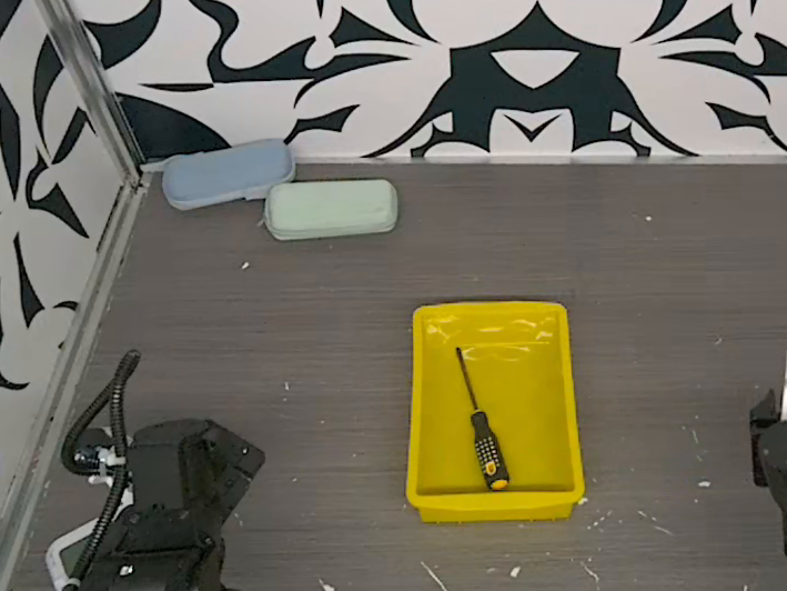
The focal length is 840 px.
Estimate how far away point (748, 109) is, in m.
1.222
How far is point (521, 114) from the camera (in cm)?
122.7
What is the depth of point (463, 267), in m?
1.116
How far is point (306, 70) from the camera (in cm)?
116.0
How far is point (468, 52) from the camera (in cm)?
114.4
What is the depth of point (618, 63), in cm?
115.9
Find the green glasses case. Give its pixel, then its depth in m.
(346, 207), 1.145 m
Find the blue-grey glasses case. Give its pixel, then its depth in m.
(190, 180), 1.183 m
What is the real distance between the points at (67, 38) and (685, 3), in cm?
80.2
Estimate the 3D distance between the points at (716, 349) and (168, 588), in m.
0.688
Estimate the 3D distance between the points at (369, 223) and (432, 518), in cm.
41.7
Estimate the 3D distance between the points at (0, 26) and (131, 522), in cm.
66.1
